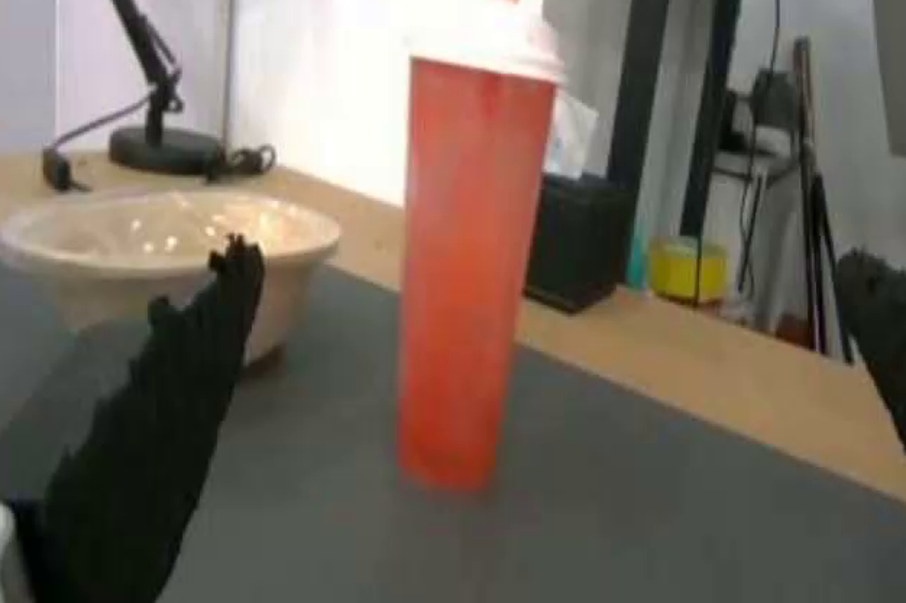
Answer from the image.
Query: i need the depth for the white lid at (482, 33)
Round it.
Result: About 0.34m
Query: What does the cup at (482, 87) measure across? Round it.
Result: About 0.06m
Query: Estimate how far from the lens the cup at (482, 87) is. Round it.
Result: About 0.34m
